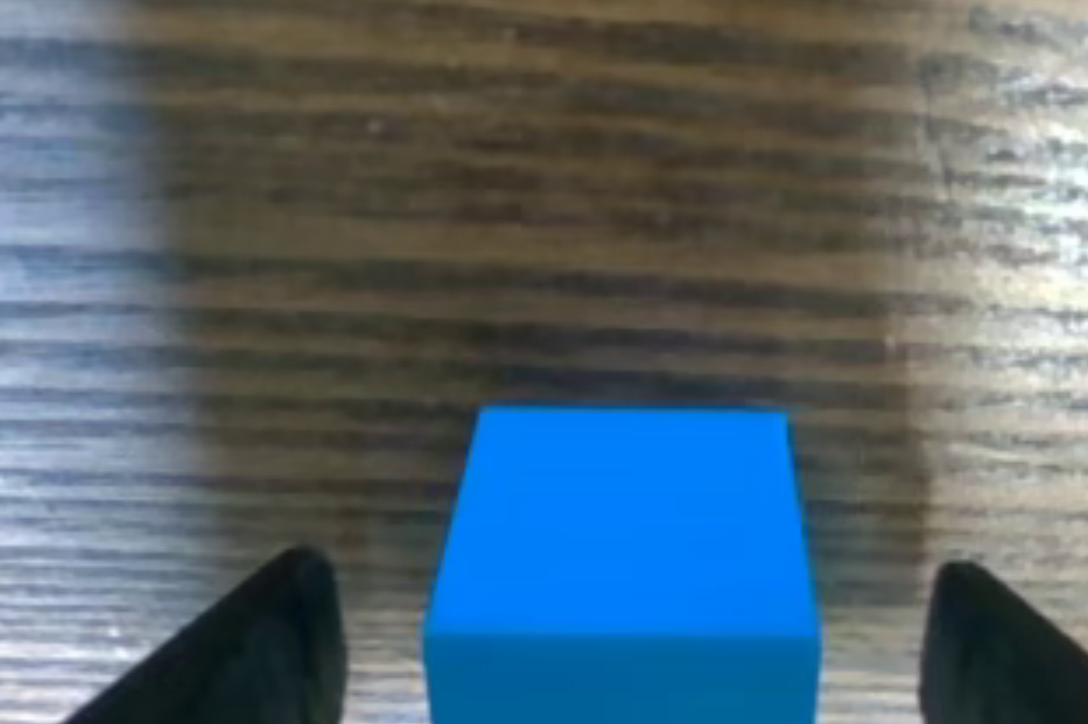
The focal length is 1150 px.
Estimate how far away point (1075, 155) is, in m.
0.087
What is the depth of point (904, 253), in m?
0.090
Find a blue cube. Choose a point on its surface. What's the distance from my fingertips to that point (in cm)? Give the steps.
Where the fingertips would meet: at (631, 622), depth ~ 9.9 cm
Blue cube: at (620, 631), depth ~ 7.3 cm
Forward = object depth - fingertip depth = 7.3 - 9.9 = -2.6 cm
Right of the fingertips ~ -0.1 cm
Down from the fingertips ~ -0.7 cm
Straight-line distance = sqrt(forward**2 + right**2 + down**2) = sqrt((-2.6)**2 + (-0.1)**2 + (-0.7)**2) = 2.7 cm
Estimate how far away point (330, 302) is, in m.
0.092
